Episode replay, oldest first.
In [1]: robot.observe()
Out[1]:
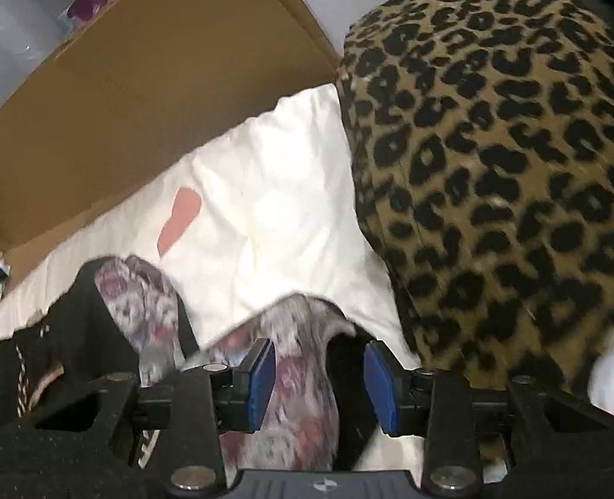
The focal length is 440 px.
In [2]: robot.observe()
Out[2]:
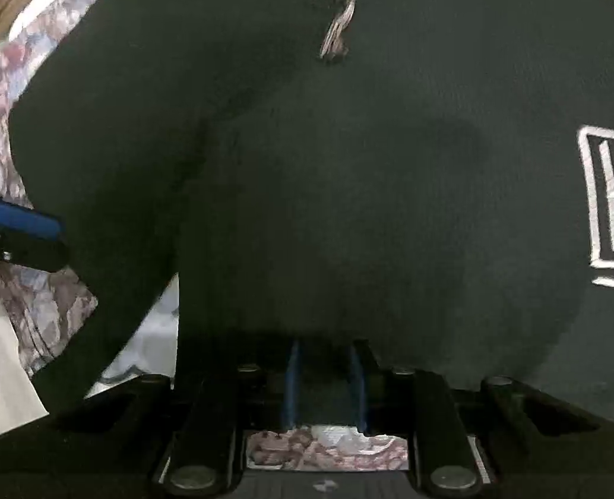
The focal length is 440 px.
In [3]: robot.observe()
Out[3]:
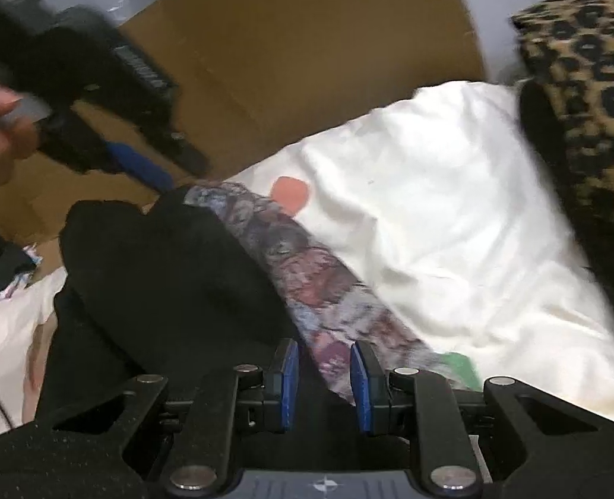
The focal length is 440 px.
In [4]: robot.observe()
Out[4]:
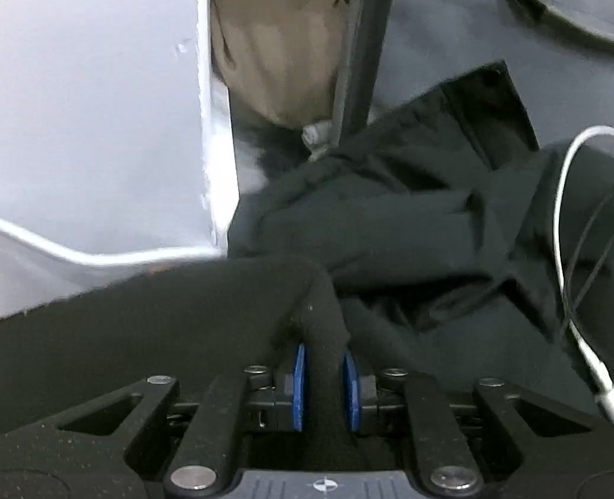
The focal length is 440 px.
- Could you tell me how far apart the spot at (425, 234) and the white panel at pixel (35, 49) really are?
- approximately 205 millimeters
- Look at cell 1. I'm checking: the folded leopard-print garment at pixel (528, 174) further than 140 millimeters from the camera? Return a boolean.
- true
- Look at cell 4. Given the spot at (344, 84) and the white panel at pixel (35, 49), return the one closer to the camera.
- the white panel at pixel (35, 49)
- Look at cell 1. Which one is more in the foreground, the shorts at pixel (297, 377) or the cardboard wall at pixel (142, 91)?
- the shorts
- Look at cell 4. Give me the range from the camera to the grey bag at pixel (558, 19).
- approximately 272 millimeters
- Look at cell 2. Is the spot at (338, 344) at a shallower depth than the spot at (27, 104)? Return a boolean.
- true
